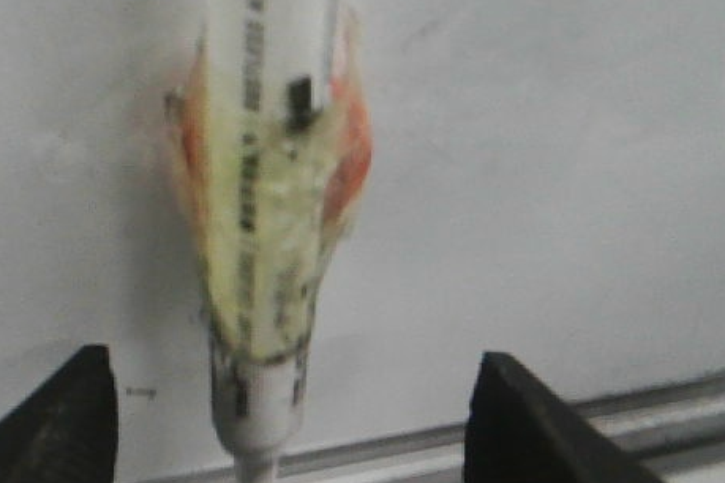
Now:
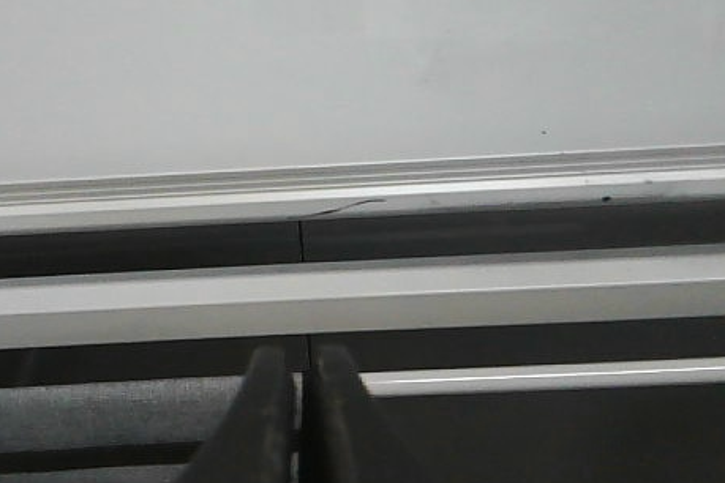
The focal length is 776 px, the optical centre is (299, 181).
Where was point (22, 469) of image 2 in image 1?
out of view
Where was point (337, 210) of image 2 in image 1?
out of view
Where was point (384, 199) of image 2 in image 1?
out of view
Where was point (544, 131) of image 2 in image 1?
out of view
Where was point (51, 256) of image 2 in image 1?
out of view
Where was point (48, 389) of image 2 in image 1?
out of view
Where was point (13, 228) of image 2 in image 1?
out of view
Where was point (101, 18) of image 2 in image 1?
out of view
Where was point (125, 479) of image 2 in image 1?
out of view
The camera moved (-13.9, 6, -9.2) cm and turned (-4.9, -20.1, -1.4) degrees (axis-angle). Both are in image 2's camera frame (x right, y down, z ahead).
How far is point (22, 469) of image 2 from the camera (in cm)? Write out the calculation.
Same point in image 1: out of view, so can't triangulate
Depth ≈ 34.1 cm
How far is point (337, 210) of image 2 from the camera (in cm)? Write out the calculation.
Same point in image 1: out of view, so can't triangulate
Depth ≈ 26.2 cm
